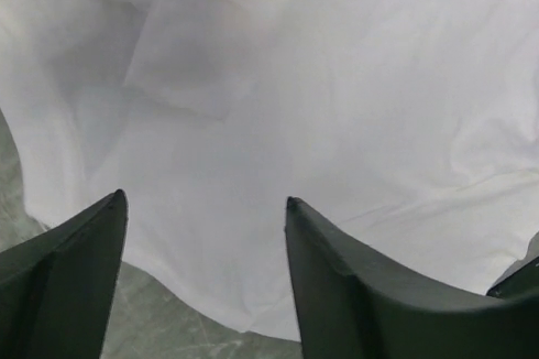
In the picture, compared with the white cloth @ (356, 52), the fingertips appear lower.
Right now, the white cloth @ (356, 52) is 13.3 centimeters from the gripper tips.
